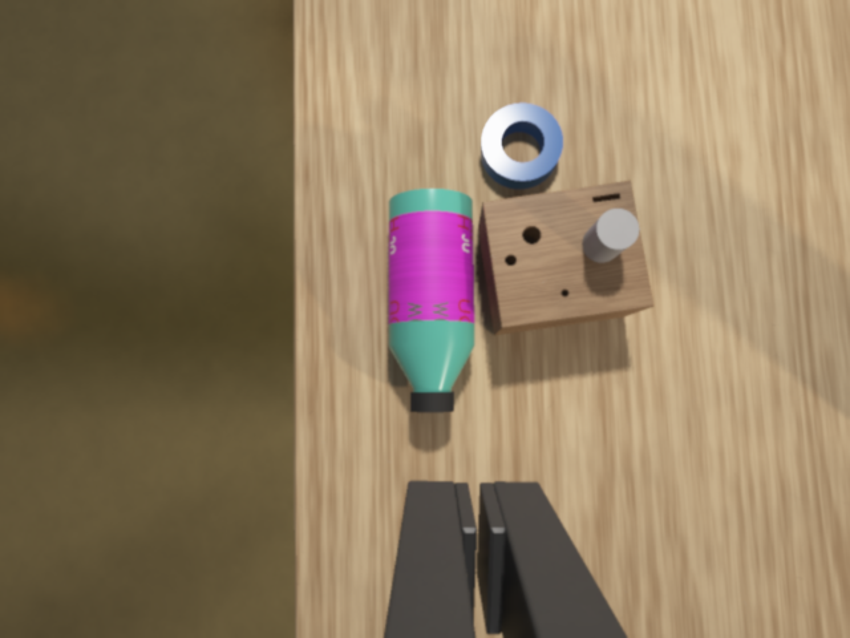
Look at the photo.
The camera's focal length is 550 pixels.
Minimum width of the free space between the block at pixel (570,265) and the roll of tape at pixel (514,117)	2.4 cm
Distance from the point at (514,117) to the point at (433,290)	15.2 cm
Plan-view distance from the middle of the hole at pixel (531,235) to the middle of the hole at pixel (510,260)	2.1 cm
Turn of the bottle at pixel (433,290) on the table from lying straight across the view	90 degrees
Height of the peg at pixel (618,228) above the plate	3.6 cm
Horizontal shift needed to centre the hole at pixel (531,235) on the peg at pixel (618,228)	4.4 cm
